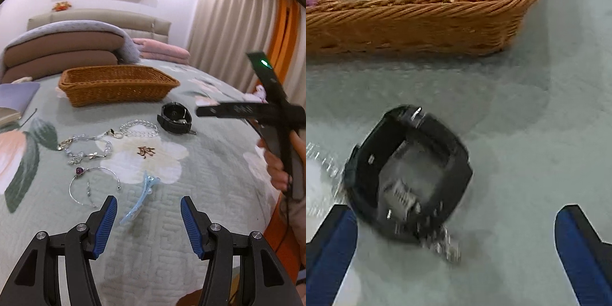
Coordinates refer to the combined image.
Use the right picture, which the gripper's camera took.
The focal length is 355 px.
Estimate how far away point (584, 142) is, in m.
0.196
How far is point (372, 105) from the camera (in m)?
0.240
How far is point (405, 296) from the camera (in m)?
0.154
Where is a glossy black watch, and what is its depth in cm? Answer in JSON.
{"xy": [409, 180], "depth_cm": 19.8}
